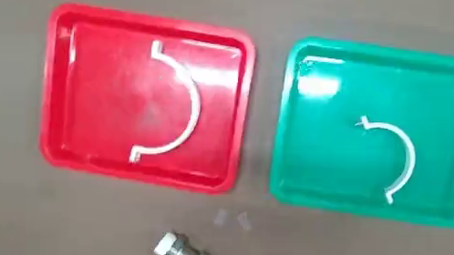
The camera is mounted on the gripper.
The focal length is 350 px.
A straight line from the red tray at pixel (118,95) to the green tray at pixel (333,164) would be 37.7 cm long.
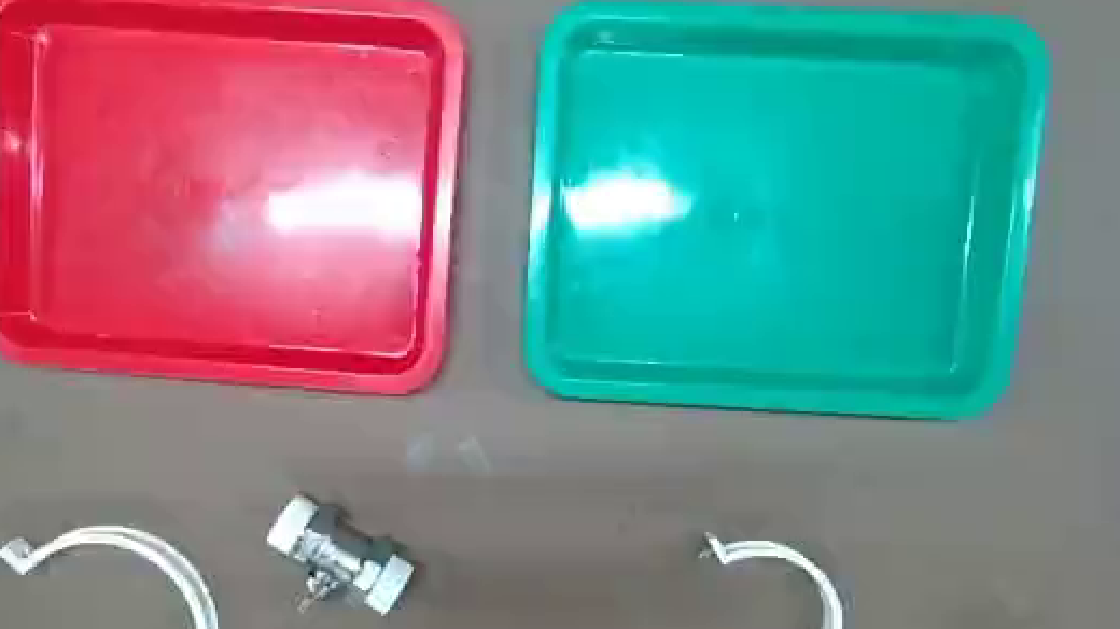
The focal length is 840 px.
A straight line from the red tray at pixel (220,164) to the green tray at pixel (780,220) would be 39.6 cm long.
